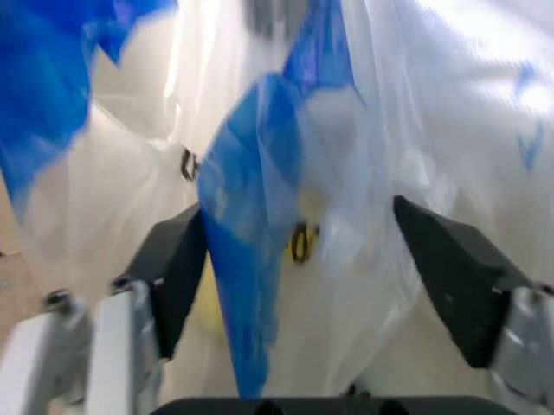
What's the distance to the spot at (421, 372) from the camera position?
17.5 cm
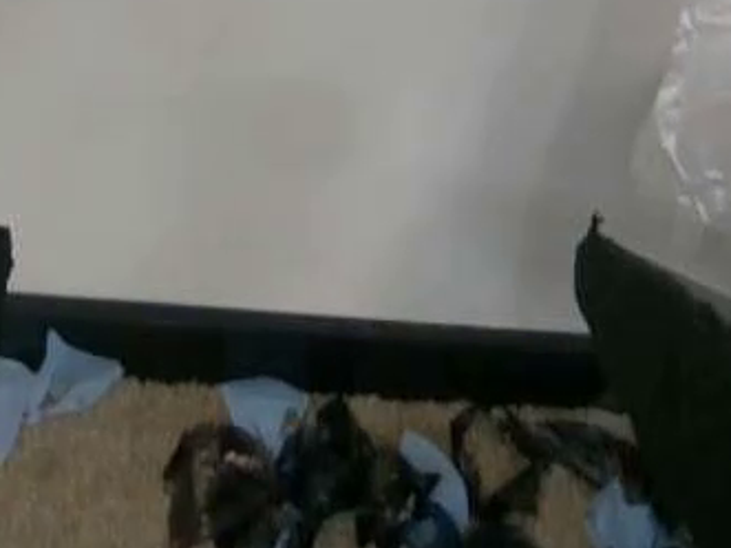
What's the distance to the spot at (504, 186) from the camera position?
40.2 cm
